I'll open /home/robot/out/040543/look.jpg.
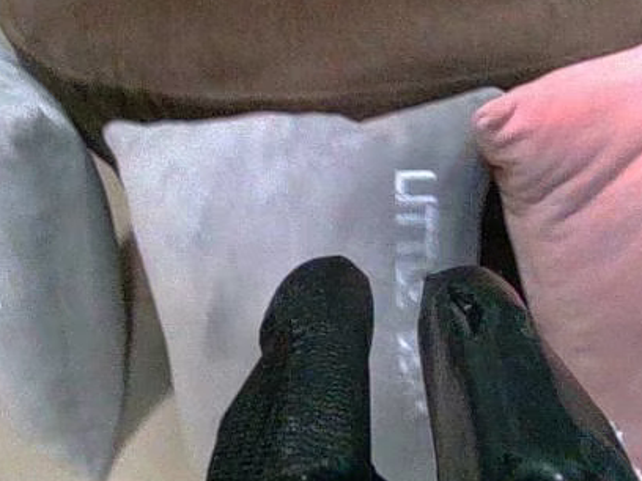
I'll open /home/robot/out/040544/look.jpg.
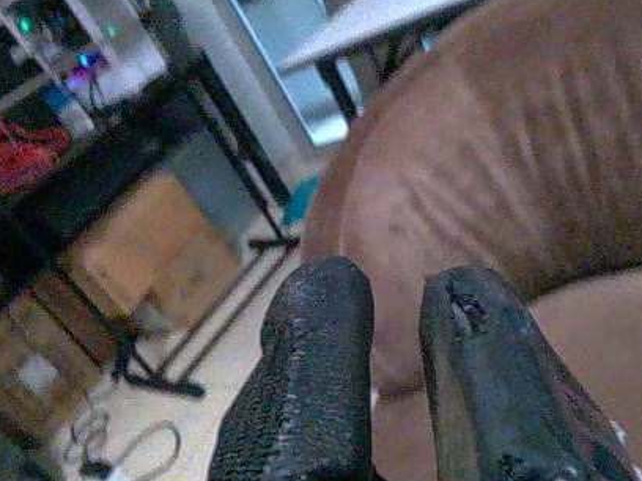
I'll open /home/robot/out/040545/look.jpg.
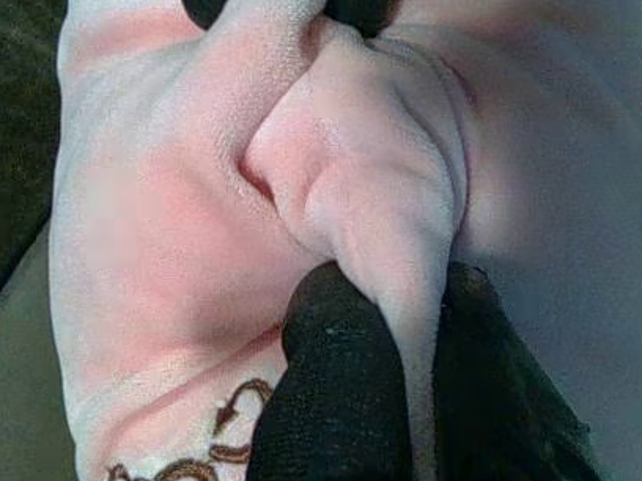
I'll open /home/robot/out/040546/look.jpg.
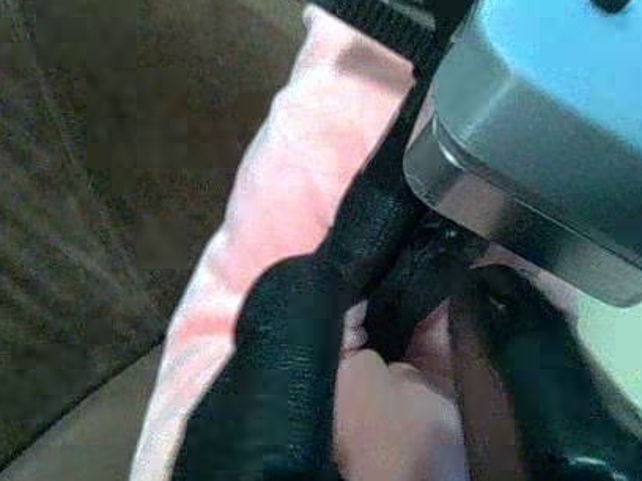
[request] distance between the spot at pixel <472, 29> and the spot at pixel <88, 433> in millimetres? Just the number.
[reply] 565
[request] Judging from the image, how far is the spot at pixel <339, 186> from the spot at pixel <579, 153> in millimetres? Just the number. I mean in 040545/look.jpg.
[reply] 56
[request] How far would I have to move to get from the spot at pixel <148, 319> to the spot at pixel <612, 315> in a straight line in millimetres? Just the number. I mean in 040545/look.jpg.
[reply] 82
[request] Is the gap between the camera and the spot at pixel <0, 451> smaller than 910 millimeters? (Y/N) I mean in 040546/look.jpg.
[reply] Y
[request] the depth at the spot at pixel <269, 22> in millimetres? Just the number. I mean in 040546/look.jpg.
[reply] 415
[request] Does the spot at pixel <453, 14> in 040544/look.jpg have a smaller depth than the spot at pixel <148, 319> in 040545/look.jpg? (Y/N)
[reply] N
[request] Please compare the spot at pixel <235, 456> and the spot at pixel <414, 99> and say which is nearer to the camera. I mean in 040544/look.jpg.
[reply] spot at pixel <235, 456>
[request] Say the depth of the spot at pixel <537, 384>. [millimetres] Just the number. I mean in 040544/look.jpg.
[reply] 65
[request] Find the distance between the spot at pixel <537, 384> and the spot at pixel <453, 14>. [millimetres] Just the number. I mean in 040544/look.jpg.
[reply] 996
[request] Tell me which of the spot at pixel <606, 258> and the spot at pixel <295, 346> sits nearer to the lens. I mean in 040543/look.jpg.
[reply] spot at pixel <295, 346>
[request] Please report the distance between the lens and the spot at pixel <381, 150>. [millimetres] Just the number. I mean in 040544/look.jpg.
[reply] 813
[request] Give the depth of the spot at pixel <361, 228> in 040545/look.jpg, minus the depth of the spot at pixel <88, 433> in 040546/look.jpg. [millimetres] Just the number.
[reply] -481
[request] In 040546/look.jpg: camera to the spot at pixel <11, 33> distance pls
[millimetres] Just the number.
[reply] 440
